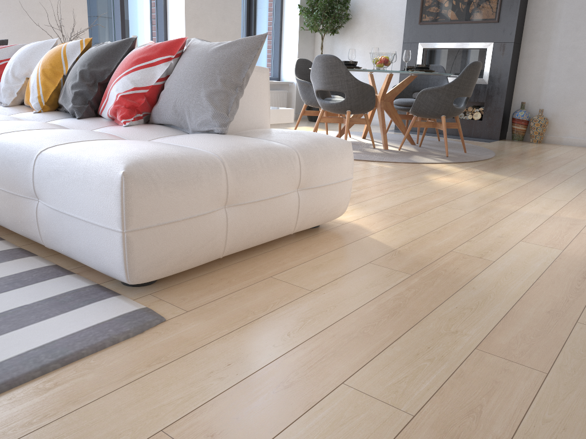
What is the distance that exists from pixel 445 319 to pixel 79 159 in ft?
3.99

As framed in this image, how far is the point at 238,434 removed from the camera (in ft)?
3.26

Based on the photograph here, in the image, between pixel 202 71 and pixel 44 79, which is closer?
pixel 202 71

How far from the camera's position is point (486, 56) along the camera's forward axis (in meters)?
6.46

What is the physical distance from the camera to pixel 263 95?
253 cm

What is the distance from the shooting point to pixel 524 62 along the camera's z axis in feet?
21.3

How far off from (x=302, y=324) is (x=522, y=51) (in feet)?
20.7

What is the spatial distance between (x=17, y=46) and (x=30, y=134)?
1.99m

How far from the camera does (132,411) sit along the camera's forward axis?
105 centimetres

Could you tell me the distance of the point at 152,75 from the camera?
2310mm

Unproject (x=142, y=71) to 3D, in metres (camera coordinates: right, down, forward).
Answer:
(-0.68, -0.67, 2.31)

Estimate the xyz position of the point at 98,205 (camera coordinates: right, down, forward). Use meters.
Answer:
(-0.57, -0.04, 1.48)

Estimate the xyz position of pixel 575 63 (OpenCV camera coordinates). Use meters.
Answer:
(3.43, -1.89, 6.15)

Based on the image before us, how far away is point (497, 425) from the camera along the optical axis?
1.05m

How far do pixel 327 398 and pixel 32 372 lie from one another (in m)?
0.67

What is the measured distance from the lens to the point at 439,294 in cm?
170

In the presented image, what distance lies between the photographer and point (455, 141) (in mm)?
6155

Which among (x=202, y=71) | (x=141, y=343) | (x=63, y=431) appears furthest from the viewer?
(x=202, y=71)

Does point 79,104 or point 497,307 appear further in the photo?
point 79,104

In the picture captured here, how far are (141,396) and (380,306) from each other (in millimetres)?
785

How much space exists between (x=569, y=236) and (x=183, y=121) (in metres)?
1.88

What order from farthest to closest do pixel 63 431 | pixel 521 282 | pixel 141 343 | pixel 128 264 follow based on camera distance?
pixel 521 282 → pixel 128 264 → pixel 141 343 → pixel 63 431
